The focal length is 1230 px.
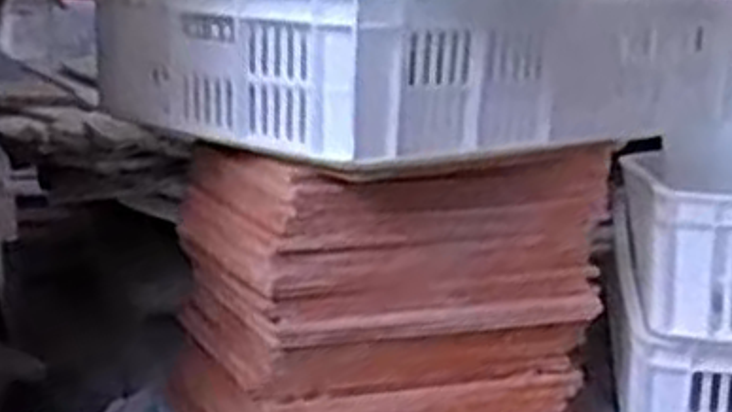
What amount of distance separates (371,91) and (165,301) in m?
0.540

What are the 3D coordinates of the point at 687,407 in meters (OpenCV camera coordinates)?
(0.320, 0.201, 1.244)

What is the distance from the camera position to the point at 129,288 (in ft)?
5.425

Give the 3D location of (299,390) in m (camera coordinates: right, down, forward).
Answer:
(-0.062, 0.170, 1.139)

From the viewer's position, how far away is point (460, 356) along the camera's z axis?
119.5cm

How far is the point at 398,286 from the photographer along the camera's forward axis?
3.734 feet

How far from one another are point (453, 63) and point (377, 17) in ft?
0.309

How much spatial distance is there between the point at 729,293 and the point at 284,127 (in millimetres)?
464

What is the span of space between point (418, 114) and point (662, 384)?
0.425 m

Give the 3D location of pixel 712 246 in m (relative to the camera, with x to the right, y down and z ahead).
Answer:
(0.321, 0.038, 1.158)

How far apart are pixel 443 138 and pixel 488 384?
300mm

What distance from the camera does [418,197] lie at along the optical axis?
43.52 inches

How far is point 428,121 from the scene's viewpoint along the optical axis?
3.370 feet

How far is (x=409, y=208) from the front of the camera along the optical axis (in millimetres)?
1110

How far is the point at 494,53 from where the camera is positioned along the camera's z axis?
104.4cm

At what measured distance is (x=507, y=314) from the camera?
119.1cm

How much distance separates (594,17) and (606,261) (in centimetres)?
57.8

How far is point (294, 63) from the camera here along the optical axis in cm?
100.3
